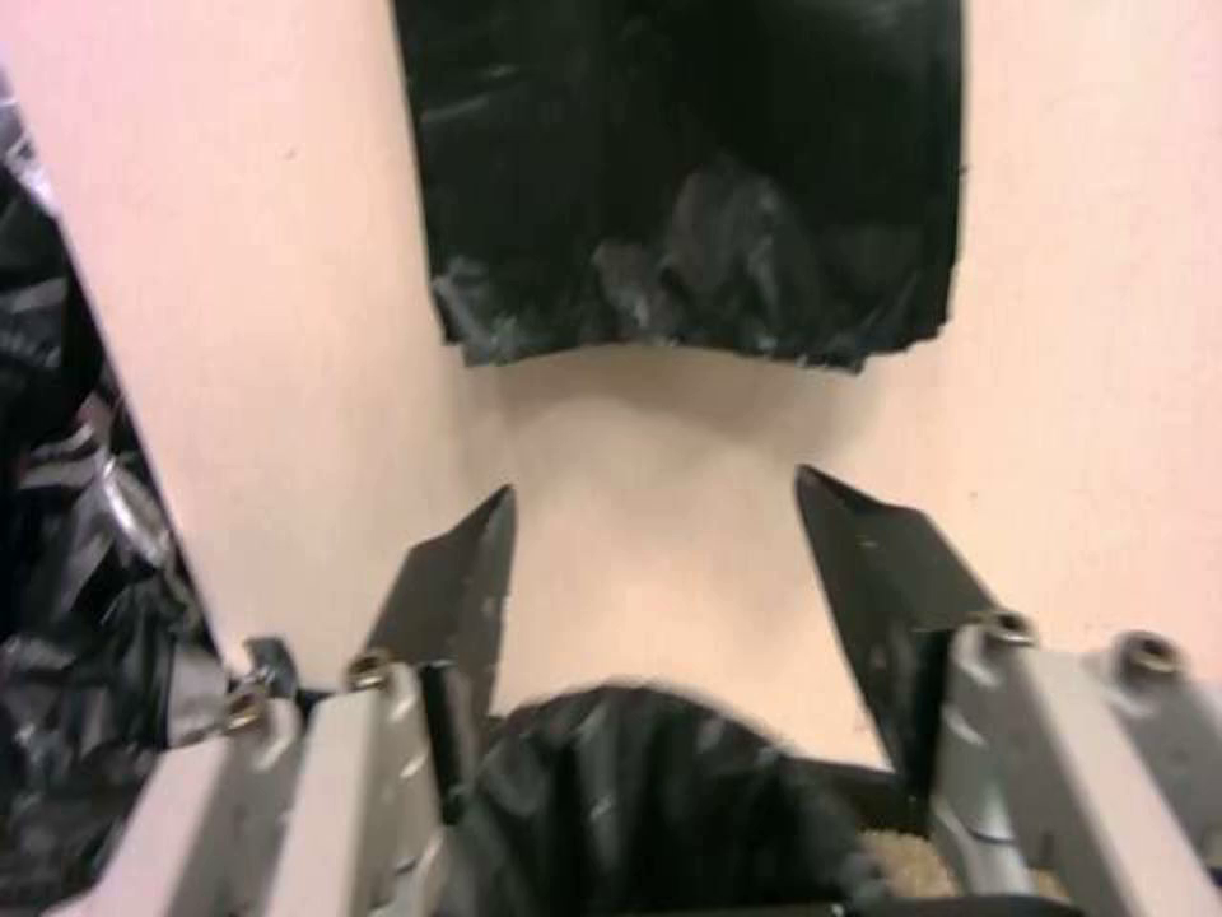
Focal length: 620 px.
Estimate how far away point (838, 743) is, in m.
0.548
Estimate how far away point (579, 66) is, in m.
0.335
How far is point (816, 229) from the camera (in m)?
0.308
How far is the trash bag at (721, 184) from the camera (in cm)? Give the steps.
True span: about 29.2 cm
Endpoints: (421, 184), (957, 184)
Span in pixels = 957 - 421 = 536 px
Distance from the camera = focal length * true span / span in pixels = 620 * 29.2 / 536 = 33.8 cm
